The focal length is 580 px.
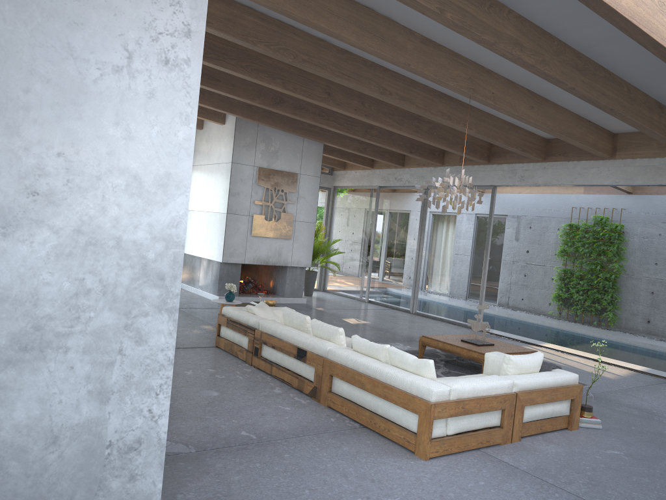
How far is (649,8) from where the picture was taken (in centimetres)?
466

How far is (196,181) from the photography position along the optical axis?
40.4 ft

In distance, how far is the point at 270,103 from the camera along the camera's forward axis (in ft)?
30.6

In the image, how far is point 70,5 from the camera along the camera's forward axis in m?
1.79

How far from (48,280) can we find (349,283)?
12375 mm

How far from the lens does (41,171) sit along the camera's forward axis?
179cm

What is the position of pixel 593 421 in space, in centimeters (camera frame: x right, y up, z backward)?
(244, -161, -540)

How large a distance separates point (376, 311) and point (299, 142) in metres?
3.86

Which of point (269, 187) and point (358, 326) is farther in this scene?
point (269, 187)

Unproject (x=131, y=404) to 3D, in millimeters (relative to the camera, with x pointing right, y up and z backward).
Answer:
(-705, -539, -2012)

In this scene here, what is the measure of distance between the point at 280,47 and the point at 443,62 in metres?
1.90

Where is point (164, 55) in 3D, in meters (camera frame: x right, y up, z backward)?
(-0.58, 0.66, -1.97)

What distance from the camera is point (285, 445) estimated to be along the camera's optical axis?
420 centimetres

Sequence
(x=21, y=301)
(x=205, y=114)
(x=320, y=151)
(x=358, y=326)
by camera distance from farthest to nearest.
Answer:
1. (x=320, y=151)
2. (x=205, y=114)
3. (x=358, y=326)
4. (x=21, y=301)

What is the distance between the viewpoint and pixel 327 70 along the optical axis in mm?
7121

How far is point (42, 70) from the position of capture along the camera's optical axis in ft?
5.80

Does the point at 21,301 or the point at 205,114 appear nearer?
the point at 21,301

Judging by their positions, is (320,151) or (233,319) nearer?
(233,319)

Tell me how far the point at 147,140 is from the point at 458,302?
32.8ft

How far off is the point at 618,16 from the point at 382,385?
342cm

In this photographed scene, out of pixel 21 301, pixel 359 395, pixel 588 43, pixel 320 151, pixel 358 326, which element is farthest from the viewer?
pixel 320 151

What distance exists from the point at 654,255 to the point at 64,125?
43.0 feet

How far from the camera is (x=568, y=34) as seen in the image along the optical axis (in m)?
5.79
